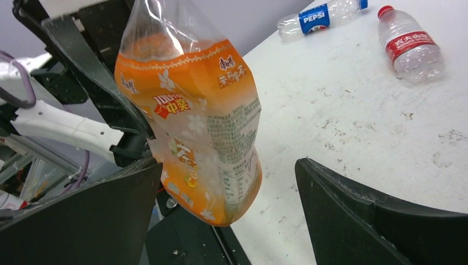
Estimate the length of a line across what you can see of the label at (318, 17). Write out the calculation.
Real size ≈ 7.4 cm
Edges: (300, 23), (328, 14)
Size in pixels = √((328 - 300)² + (23 - 14)²) = 29 px
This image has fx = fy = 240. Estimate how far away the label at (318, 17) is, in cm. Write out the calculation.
Depth = focal length × real size / size in pixels = 240 × 7.4 / 29 = 61.2 cm
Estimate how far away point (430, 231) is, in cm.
5.0
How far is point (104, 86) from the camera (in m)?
0.191
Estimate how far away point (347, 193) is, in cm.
8.7
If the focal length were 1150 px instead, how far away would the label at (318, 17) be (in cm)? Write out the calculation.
Depth = focal length × real size / size in pixels = 1150 × 7.4 / 29 = 293.4 cm
